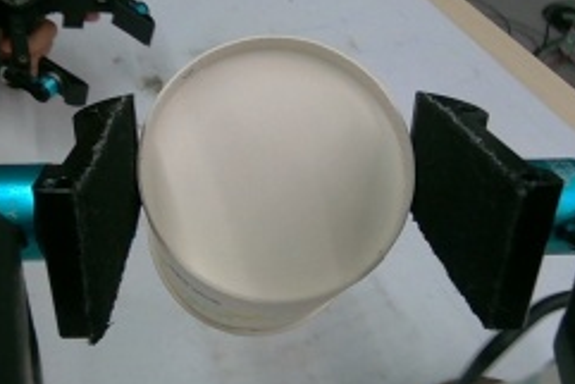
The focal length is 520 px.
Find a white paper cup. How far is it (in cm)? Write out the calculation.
Position in the image: (277, 151)
Edges: (186, 66), (347, 288)
Apparent size = sqrt((347 - 186)**2 + (288 - 66)**2) = 274 px
Actual size ~ 5.3 cm
Distance = focal length * actual size / apparent size = 520 * 5.3 / 274 = 10.1 cm
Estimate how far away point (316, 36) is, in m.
0.536
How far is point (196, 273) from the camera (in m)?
0.095
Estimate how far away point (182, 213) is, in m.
0.098
